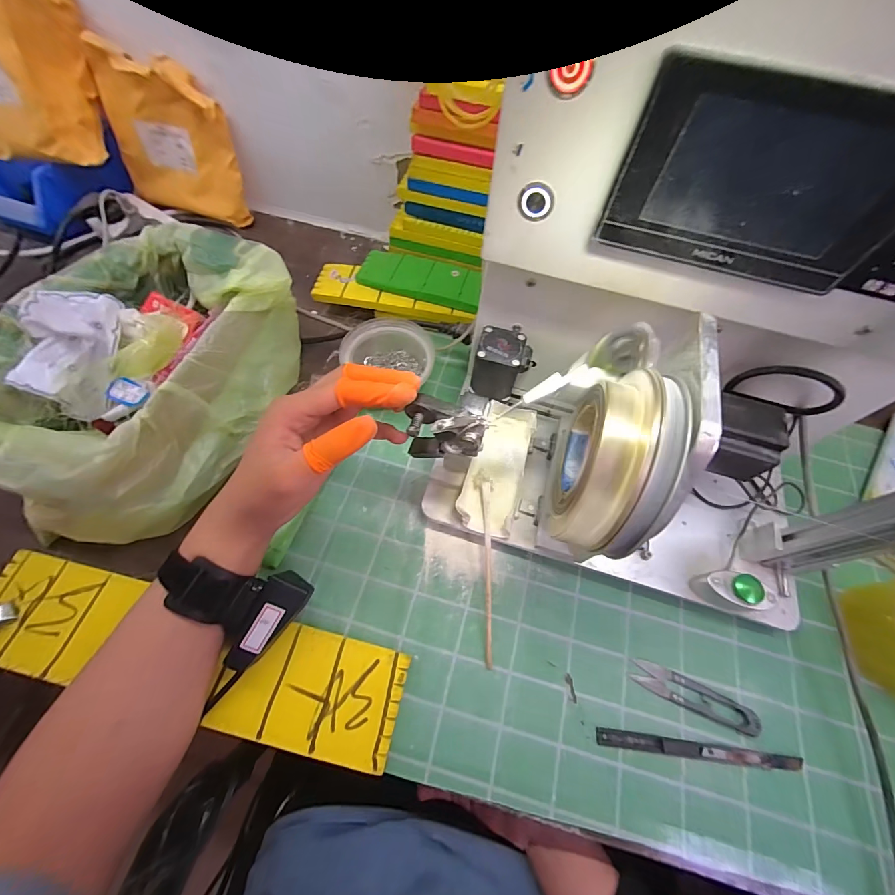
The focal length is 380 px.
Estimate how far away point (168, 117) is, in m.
0.476
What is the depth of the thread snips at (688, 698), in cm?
31.7
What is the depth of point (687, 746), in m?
0.296
